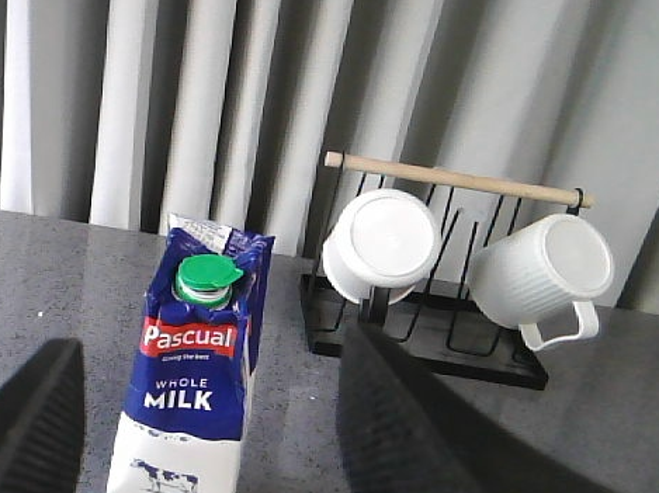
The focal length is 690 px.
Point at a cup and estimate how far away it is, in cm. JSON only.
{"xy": [552, 267], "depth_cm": 57.2}
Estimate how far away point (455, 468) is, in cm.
7.6
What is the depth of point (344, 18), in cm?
70.8
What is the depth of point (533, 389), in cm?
65.7
